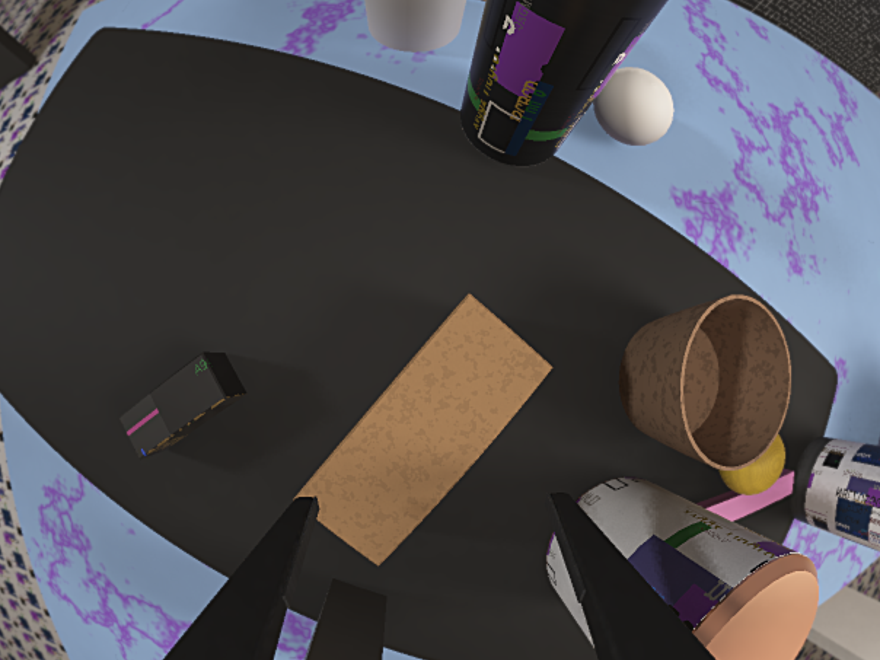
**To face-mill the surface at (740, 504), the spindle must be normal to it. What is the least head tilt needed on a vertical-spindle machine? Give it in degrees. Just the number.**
1

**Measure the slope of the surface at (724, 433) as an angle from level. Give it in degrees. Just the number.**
85

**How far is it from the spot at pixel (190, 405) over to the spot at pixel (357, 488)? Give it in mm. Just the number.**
79

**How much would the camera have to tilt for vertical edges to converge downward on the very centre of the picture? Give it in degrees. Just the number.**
6

